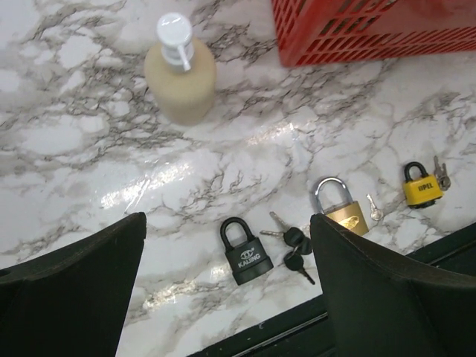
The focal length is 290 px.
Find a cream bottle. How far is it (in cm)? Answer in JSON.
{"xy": [179, 66], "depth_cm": 27.2}
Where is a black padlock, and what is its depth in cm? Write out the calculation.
Pixel: (248, 259)
Edges: (227, 218), (256, 276)
Size in the image = √((256 − 227)² + (276 − 218)²) = 65 px
Actual size ≈ 8.8 cm
Depth = focal length × actual size / size in the image = 290 × 8.8 / 65 = 39.3 cm
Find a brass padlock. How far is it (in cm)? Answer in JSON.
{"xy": [349, 216], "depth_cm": 42.8}
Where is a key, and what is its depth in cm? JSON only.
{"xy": [293, 260], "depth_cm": 42.4}
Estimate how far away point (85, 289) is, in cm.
9.2
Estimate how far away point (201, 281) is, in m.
0.413
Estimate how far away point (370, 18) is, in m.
0.291
